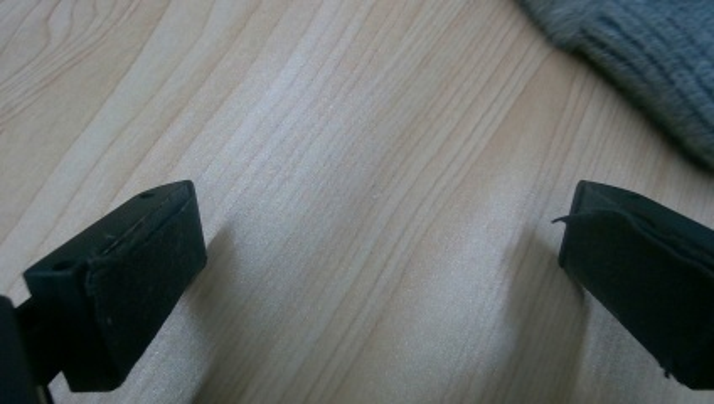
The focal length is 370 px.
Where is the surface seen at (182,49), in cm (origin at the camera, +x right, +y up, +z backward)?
(-5.8, 5.1, -12.2)

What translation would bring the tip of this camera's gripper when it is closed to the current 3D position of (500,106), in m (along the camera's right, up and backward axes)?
(0.035, 0.036, -0.001)

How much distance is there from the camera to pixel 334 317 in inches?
3.52

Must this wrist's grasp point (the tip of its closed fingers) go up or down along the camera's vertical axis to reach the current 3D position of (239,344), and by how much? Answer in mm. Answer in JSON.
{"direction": "down", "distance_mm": 28}

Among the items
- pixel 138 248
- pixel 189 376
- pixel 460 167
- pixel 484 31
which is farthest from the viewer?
pixel 484 31

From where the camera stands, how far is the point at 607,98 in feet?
0.375

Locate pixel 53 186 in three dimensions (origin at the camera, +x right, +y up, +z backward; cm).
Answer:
(-8.6, 0.4, -10.2)

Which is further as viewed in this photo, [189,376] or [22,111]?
[22,111]

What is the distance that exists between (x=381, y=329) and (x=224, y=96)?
8.4cm

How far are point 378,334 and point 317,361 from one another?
0.016 meters

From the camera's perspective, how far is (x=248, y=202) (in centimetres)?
10.1

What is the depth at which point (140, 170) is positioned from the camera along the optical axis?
0.342 feet

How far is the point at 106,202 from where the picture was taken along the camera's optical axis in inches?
3.95

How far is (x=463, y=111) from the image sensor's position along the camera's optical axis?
4.43 inches

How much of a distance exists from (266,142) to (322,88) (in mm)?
25

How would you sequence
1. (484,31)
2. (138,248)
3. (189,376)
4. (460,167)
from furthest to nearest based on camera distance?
(484,31) > (460,167) > (189,376) > (138,248)

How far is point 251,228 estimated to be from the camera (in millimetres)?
98

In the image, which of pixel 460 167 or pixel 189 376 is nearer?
pixel 189 376

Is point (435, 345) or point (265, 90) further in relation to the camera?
point (265, 90)

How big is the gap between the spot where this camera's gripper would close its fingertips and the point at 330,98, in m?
0.043

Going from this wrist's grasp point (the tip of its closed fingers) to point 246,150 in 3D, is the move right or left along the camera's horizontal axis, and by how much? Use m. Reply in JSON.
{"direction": "left", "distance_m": 0.043}

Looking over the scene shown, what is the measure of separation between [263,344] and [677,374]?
8.0 centimetres

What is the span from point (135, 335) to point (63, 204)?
6.3cm

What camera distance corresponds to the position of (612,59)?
0.383ft

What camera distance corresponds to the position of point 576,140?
0.356 ft

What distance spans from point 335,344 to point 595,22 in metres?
0.127

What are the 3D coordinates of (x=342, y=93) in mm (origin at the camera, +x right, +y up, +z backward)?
(-4, 34, -115)
